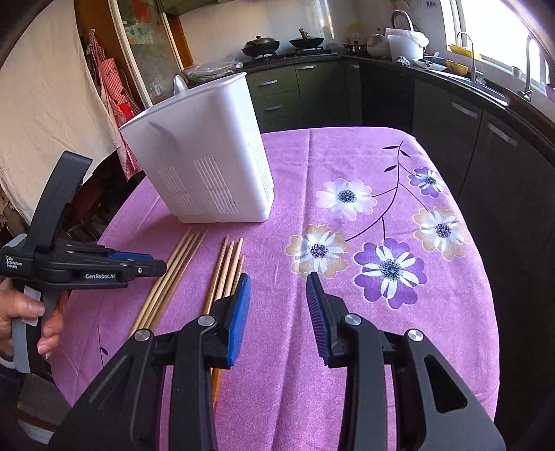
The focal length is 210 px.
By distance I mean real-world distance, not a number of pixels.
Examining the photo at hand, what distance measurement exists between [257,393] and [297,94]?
179.2cm

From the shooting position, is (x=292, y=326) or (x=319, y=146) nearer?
(x=292, y=326)

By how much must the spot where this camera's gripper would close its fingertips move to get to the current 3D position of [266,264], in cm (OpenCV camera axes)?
(-1.0, -0.2, 8.1)

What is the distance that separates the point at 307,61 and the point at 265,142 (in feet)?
4.660

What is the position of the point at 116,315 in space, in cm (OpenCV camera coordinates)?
(-20.2, 11.0, 19.8)

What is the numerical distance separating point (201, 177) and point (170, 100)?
0.339 feet

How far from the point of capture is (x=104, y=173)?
4.689 ft

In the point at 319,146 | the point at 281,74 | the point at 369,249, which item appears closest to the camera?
the point at 369,249

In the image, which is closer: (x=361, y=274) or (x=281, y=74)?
(x=361, y=274)

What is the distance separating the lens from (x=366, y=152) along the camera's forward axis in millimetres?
306

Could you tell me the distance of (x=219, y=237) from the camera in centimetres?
24.9

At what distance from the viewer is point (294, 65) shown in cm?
126.4

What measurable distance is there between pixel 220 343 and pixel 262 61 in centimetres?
195.5

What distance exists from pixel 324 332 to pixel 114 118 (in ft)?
4.507

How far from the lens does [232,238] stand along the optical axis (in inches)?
9.59

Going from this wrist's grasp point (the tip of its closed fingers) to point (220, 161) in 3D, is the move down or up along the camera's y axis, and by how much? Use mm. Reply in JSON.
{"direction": "up", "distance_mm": 98}

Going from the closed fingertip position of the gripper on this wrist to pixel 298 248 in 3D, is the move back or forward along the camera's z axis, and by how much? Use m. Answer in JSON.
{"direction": "forward", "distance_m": 0.085}

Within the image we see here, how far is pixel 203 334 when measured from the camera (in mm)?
74

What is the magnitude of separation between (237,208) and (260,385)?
0.178 metres

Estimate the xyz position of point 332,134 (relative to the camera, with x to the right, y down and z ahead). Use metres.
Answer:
(0.106, -0.177, 0.365)

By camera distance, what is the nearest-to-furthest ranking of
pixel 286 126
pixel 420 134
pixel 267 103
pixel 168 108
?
pixel 168 108, pixel 420 134, pixel 267 103, pixel 286 126

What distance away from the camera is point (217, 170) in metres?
0.194

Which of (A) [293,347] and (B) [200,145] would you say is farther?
(B) [200,145]

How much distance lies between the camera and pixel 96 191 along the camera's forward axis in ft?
4.335

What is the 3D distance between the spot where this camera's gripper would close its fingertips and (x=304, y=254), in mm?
84

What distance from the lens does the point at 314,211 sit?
0.242m

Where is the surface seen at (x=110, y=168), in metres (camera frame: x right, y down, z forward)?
(-1.567, -0.569, 1.516)
